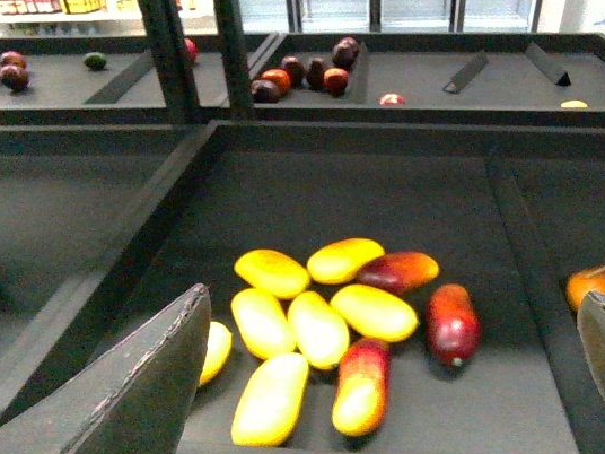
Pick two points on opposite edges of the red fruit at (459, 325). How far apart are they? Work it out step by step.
Real span ~ 6.5 cm
Endpoints: (427, 325), (480, 325)
Apparent span = 480 - 427 = 53 px
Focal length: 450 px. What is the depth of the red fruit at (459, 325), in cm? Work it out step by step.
Distance from the camera = focal length * real span / apparent span = 450 * 6.5 / 53 = 55.2 cm
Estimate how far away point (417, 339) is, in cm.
58.5
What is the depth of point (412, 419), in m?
0.49
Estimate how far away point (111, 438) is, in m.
0.07
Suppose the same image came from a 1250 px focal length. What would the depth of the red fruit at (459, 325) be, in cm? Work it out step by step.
Distance from the camera = focal length * real span / apparent span = 1250 * 6.5 / 53 = 153.3 cm
